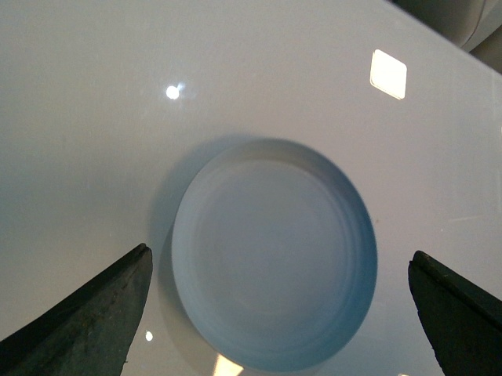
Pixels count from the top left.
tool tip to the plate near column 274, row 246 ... 20 centimetres.
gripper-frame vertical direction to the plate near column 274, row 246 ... Down.
